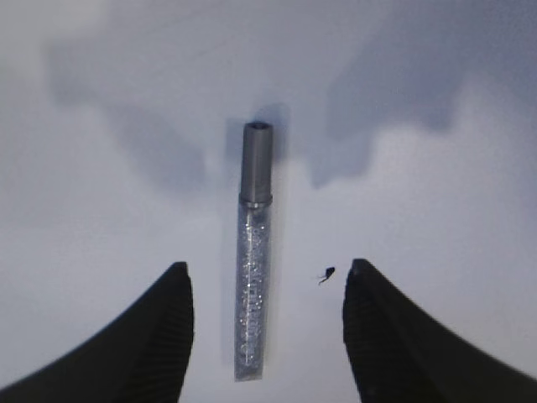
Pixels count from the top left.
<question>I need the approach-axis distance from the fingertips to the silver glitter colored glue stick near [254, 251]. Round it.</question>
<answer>5 centimetres</answer>
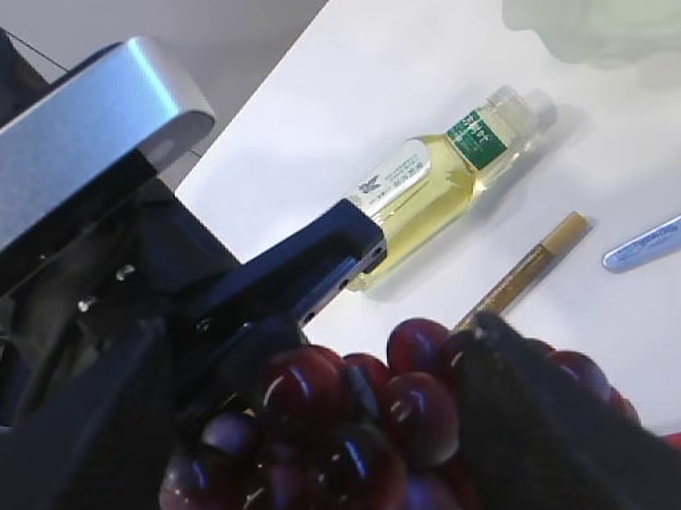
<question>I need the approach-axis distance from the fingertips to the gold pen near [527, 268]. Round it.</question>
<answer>29 centimetres</answer>
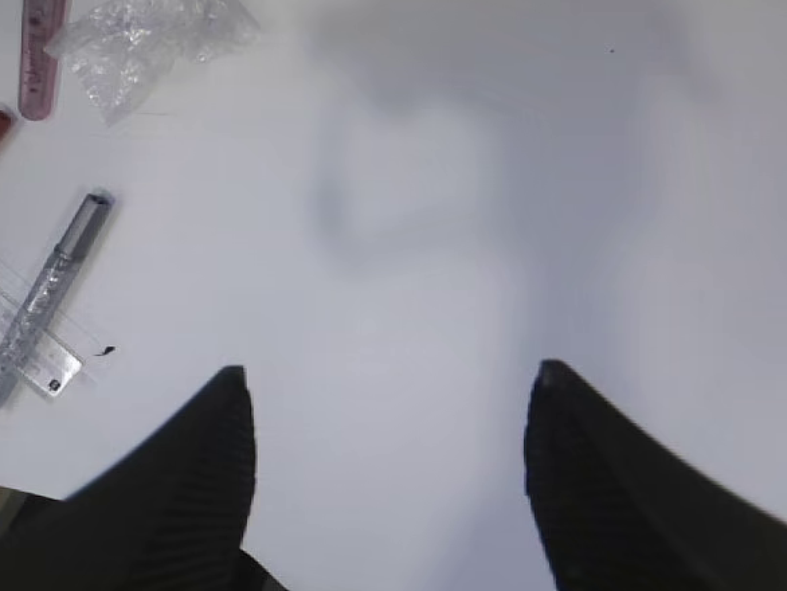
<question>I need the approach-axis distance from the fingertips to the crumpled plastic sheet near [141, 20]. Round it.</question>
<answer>23 centimetres</answer>
